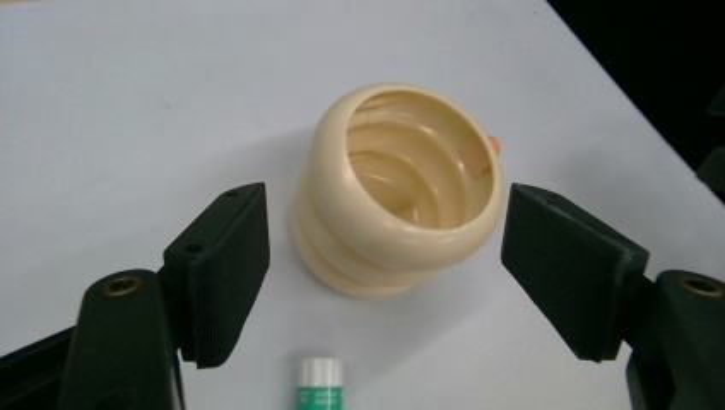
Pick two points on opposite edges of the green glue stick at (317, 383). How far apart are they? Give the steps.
Physical size ≈ 2.3 cm
Endpoints: (298, 383), (342, 383)
Apparent size = 342 − 298 = 44 px
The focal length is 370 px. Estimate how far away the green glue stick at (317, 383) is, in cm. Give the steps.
Distance from the camera = focal length × physical size / apparent size = 370 × 2.3 / 44 = 19.3 cm
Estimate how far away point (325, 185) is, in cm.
16.5
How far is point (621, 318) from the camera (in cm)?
7.2
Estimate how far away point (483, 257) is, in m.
0.284
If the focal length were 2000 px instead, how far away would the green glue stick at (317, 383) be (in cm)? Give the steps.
Distance from the camera = focal length × physical size / apparent size = 2000 × 2.3 / 44 = 104.5 cm
